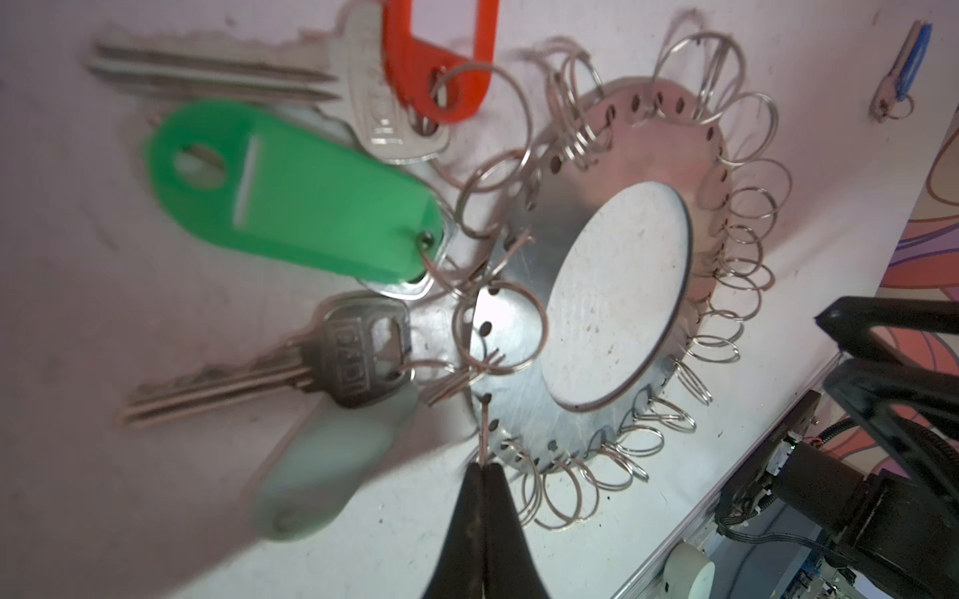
[INFO] the green-tagged key @ (271, 192) breadth (meters): 0.022
[INFO] viewer distance to the green-tagged key @ (271, 192) (meters): 0.058
